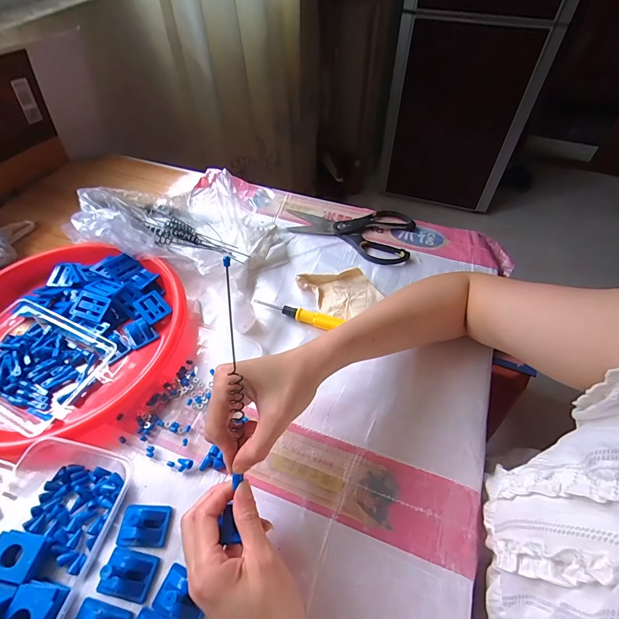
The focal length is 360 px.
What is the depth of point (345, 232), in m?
0.587
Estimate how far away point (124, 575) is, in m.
0.298
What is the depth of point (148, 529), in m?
0.326
